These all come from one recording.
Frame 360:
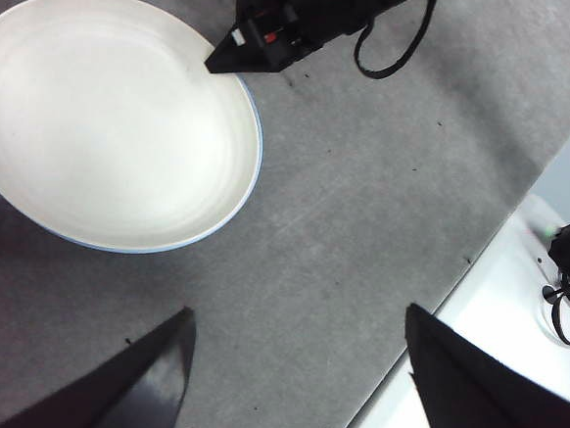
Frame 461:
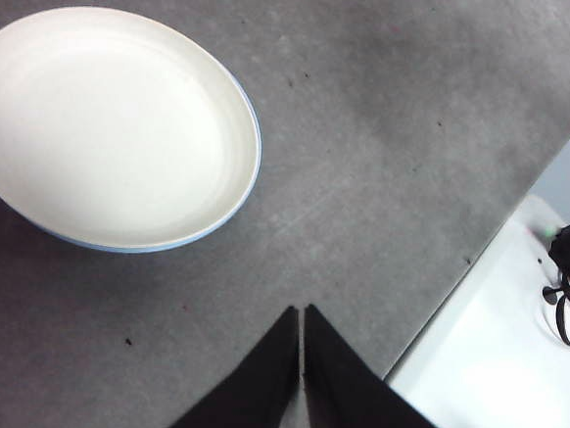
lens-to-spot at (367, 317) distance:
0.378 m.
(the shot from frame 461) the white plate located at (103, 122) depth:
0.344 m.
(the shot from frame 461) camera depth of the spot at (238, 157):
0.360 m.
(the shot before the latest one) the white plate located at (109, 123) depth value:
0.328 m.
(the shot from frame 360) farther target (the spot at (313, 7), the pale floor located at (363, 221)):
The pale floor located at (363, 221).
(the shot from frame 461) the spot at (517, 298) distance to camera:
0.445 m.
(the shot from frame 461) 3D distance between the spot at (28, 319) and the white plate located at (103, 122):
0.149 m.
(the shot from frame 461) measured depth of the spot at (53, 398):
0.280 m.
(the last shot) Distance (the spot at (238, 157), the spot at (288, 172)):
0.060 m.
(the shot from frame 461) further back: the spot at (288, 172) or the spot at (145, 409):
The spot at (288, 172).
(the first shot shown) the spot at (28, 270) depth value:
0.300 m.
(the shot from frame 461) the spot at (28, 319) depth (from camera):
0.291 m.
